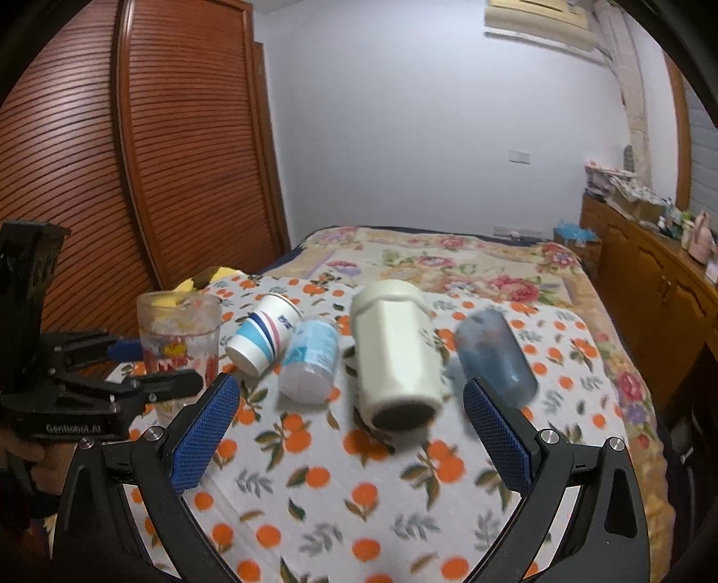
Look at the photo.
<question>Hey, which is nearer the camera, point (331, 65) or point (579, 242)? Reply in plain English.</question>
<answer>Point (579, 242) is the nearer one.</answer>
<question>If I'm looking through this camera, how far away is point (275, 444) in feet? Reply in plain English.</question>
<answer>0.8ft, roughly.</answer>
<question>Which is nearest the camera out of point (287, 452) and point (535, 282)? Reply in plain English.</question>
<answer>Point (287, 452) is closest.</answer>
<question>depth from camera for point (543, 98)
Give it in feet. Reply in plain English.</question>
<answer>Around 4.1ft.</answer>
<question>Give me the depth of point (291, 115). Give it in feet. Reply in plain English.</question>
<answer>6.2ft from the camera.</answer>
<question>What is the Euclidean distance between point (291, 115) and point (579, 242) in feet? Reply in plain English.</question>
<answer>Roughly 7.8ft in a straight line.</answer>
